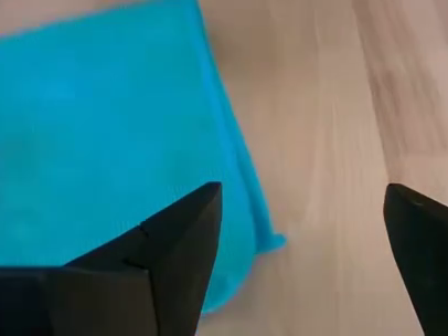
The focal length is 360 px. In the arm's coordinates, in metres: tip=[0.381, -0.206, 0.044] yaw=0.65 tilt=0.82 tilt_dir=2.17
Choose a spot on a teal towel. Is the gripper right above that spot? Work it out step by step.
Teal towel: pixel (61, 137)
Where the gripper would land: (291, 236)
Gap right in the picture ~ -0.104 m
Gap up in the picture ~ 0.043 m
Picture right, in the arm's axes = (cos(yaw), sin(yaw)) = (cos(0.65), sin(0.65)) = (0.796, 0.605)
Picture up, in the arm's axes = (-sin(yaw), cos(yaw)) = (-0.605, 0.796)
Move = gap right * picture right + gap up * picture up = -0.104 * (0.796, 0.605) + 0.043 * (-0.605, 0.796) = (-0.109, -0.029) m
Target = tip + move = (0.381, -0.206) + (-0.109, -0.029) = (0.272, -0.235) m
Length of the move = sqrt((-0.109)**2 + (-0.029)**2) = 0.113 m
Lined up (within 0.02 m)? 0.113 >= 0.02, so no
